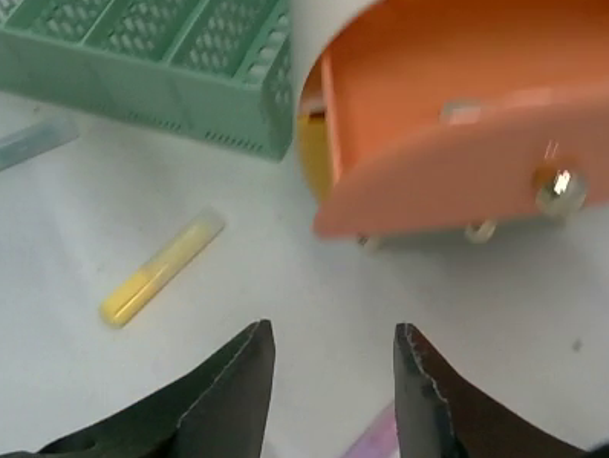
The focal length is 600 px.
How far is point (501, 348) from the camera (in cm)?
42.4
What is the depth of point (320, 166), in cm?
37.8
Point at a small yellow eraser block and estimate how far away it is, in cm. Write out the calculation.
Position in the image: (146, 284)
Edge pixels: (106, 321), (217, 213)
Apparent size = sqrt((217 - 106)^2 + (321 - 213)^2) = 155 px
Real size: about 11.9 cm
Depth = focal length * real size / apparent size = 600 * 11.9 / 155 = 46.1 cm
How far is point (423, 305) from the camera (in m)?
0.44
